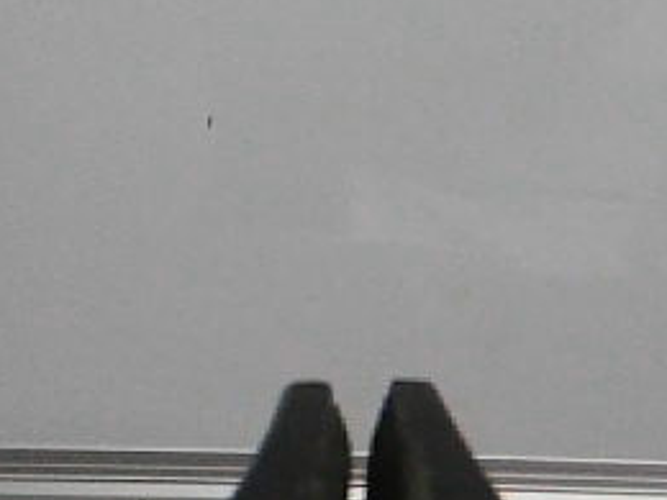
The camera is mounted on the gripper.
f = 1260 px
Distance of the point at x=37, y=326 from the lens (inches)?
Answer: 11.6
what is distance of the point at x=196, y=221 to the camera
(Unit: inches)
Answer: 11.2
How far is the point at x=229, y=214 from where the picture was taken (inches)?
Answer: 11.2
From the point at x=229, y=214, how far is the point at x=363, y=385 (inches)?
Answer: 2.1
